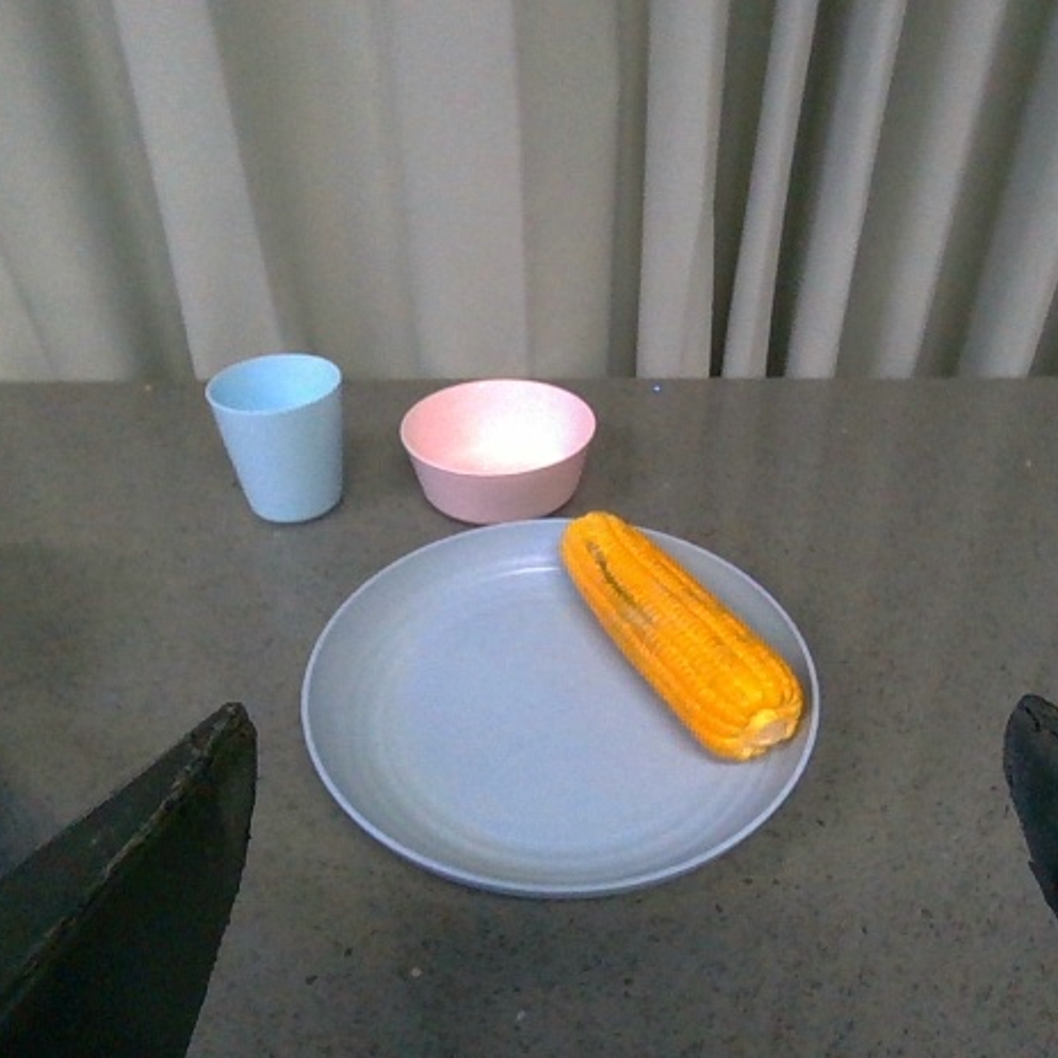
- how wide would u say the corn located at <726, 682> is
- Approx. 47 mm
